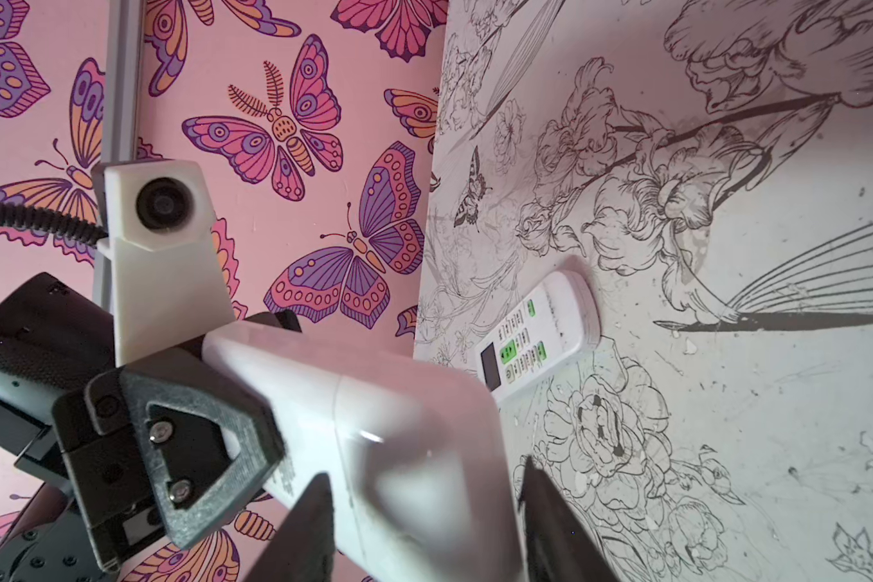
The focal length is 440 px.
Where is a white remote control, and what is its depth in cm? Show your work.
Pixel: (546, 332)
Edge pixels: (518, 305), (556, 368)
Apparent size = √((556 − 518)² + (368 − 305)²) = 74 px
Physical size ≈ 5.4 cm
Distance from the camera = focal length × physical size / apparent size = 440 × 5.4 / 74 = 32.1 cm
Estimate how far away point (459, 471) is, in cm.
8.1
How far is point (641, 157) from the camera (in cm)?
25.6
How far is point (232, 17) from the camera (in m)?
0.567
